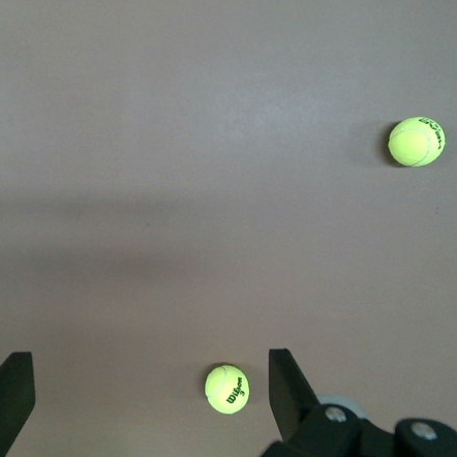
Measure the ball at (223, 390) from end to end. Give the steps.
Real size: about 6.9 cm
Edge pixels: (207, 399), (247, 379)
Apparent size = sqrt((247 - 207)^2 + (399 - 379)^2) = 45 px
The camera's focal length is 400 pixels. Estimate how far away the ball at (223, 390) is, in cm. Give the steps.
Distance = focal length * real size / apparent size = 400 * 6.9 / 45 = 61.3 cm
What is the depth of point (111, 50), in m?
0.583
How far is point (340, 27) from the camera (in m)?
0.556
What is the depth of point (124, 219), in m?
0.622
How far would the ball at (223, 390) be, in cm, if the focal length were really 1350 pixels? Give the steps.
Distance = focal length * real size / apparent size = 1350 * 6.9 / 45 = 207.0 cm
